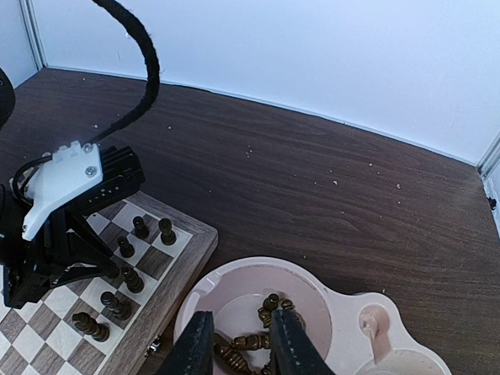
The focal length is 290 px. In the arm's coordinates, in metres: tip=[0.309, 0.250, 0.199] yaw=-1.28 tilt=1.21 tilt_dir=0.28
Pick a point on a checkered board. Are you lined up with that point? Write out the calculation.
Checkered board: at (34, 339)
Spot straight below the gripper: (235, 370)
Gap right in the picture ≈ -0.198 m
Gap up in the picture ≈ -0.001 m
Picture right, in the arm's axes = (cos(yaw), sin(yaw)) = (cos(-1.28), sin(-1.28)) = (0.287, -0.958)
Picture up, in the arm's axes = (-sin(yaw), cos(yaw)) = (0.958, 0.287)
Move = gap right * picture right + gap up * picture up = -0.198 * (0.287, -0.958) + (-0.001) * (0.958, 0.287) = (-0.058, 0.189) m
Goal = tip + move = (0.309, 0.250) + (-0.058, 0.189) = (0.251, 0.439) m
Length of the move = sqrt((-0.058)^2 + 0.189^2) = 0.198 m
Lined up (within 0.02 m)? 0.198 >= 0.02, so no
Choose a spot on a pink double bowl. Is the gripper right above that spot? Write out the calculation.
Pink double bowl: at (358, 333)
Spot straight below the gripper: (235, 370)
Gap right in the picture ≈ 0.108 m
Gap up in the picture ≈ 0.021 m
Picture right, in the arm's axes = (cos(yaw), sin(yaw)) = (cos(-1.28), sin(-1.28)) = (0.287, -0.958)
Picture up, in the arm's axes = (-sin(yaw), cos(yaw)) = (0.958, 0.287)
Move = gap right * picture right + gap up * picture up = 0.108 * (0.287, -0.958) + 0.021 * (0.958, 0.287) = (0.051, -0.097) m
Goal = tip + move = (0.309, 0.250) + (0.051, -0.097) = (0.360, 0.153) m
Length of the move = sqrt(0.051^2 + (-0.097)^2) = 0.110 m
Lined up (within 0.02 m)? 0.110 >= 0.02, so no
